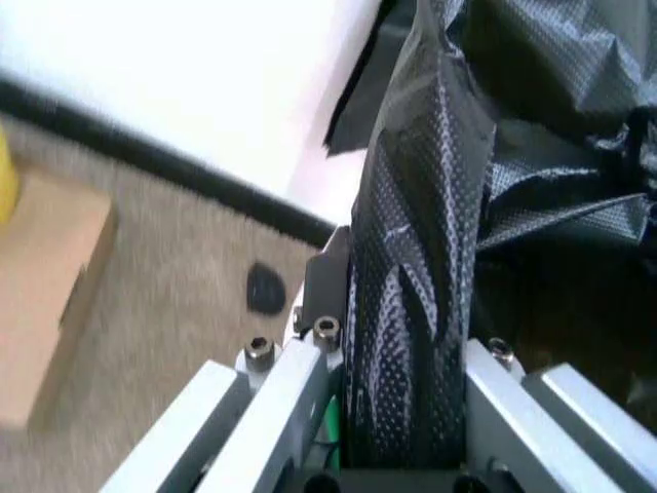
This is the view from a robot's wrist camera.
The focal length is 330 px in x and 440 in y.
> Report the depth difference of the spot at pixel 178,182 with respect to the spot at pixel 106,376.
4.4 inches
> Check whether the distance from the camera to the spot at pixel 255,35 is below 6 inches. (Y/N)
N
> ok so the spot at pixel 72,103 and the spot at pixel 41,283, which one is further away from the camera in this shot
the spot at pixel 72,103
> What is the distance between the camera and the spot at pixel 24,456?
12.0 inches
